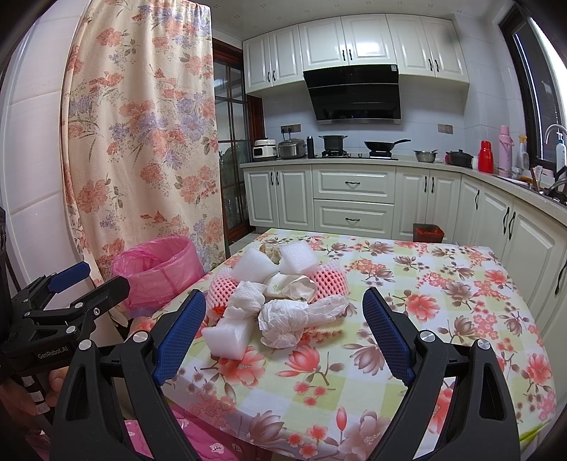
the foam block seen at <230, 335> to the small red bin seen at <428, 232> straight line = 5 ft
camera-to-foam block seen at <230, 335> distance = 1 ft
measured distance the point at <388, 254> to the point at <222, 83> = 8 ft
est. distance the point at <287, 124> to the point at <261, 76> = 2 ft
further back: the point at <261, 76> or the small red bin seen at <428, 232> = The point at <261, 76>
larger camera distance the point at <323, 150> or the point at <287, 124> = The point at <287, 124>
